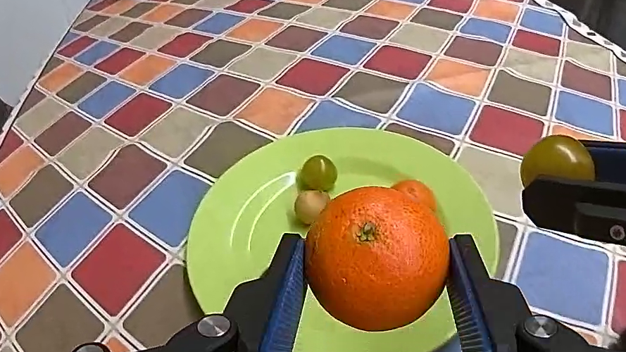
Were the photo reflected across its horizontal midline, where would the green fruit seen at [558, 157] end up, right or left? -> right
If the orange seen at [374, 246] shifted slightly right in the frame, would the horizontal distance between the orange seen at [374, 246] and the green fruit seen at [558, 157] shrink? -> yes
